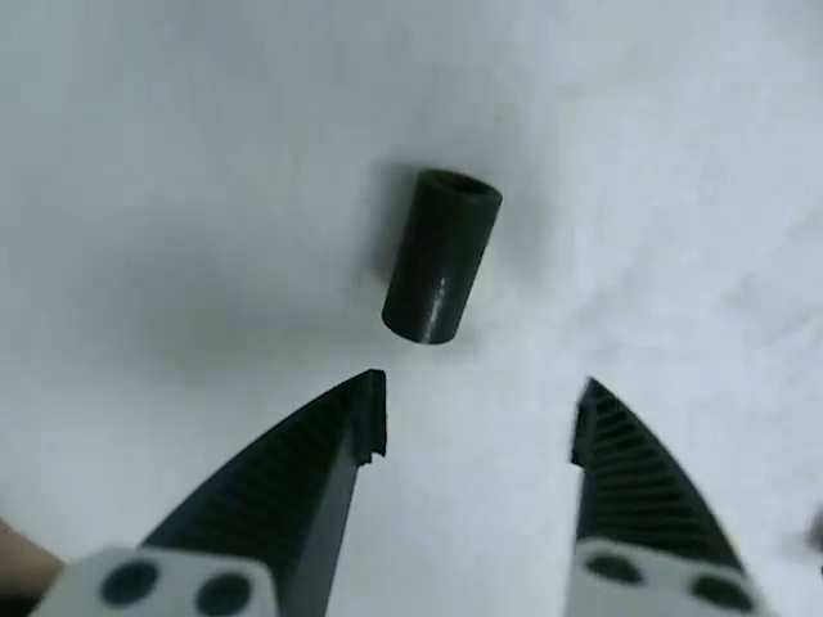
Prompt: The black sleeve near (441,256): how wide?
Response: The black sleeve near (441,256) has a width of 20 mm.

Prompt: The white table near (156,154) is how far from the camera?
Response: Seen from the camera, the white table near (156,154) lies at a depth of 142 mm.

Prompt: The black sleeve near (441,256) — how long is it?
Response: The span of the black sleeve near (441,256) along its longest direction is 42 mm.

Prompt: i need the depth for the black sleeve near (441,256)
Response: The black sleeve near (441,256) has a depth from the camera of 134 mm.

